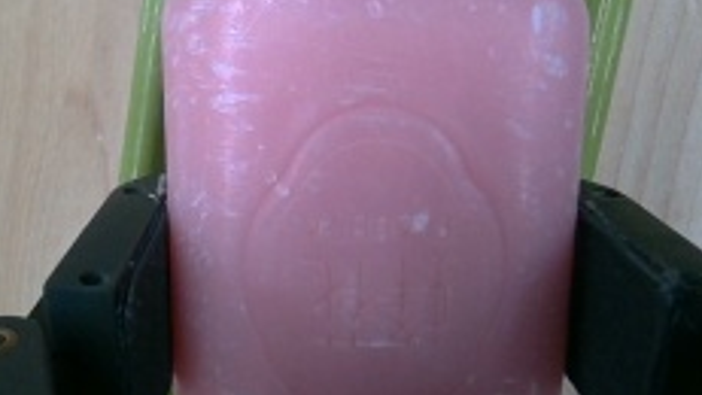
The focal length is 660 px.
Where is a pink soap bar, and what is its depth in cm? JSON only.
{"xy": [378, 77], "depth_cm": 7.4}
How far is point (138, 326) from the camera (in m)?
0.07
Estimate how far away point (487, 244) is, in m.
0.08
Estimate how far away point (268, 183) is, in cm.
7.6
